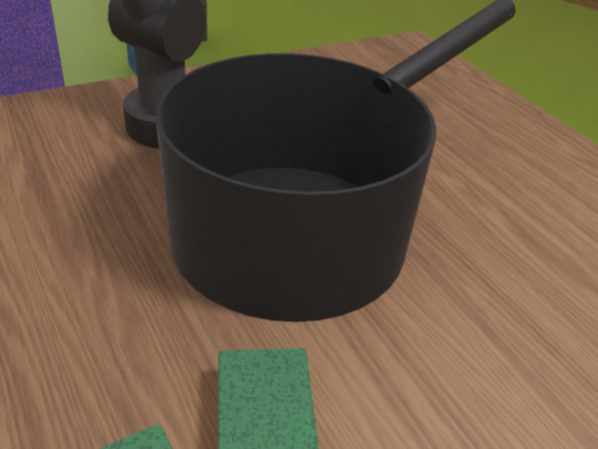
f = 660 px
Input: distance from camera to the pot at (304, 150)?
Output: Close to 60.6 cm.
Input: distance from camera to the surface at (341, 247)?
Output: Close to 43.3 cm.
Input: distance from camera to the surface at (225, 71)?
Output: Close to 53.9 cm.
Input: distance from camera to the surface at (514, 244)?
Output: Close to 55.8 cm.
